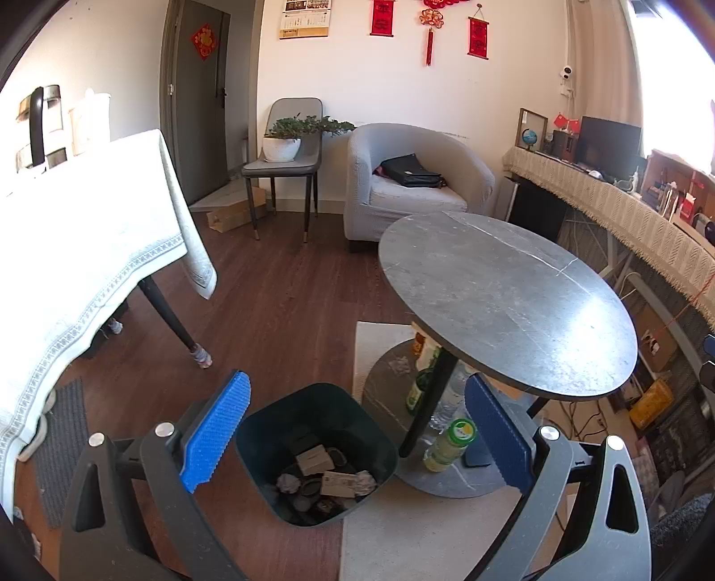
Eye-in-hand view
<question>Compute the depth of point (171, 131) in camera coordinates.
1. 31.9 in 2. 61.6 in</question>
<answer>2</answer>
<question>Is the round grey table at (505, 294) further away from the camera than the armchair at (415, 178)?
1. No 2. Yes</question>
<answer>1</answer>
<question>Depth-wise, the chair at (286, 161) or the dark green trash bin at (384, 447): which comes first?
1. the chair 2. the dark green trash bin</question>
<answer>2</answer>
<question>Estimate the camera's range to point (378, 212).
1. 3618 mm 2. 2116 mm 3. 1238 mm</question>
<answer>3</answer>
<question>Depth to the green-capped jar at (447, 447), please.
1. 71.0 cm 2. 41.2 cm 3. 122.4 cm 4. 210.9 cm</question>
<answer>2</answer>
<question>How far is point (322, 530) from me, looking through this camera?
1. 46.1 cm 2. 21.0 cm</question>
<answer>1</answer>
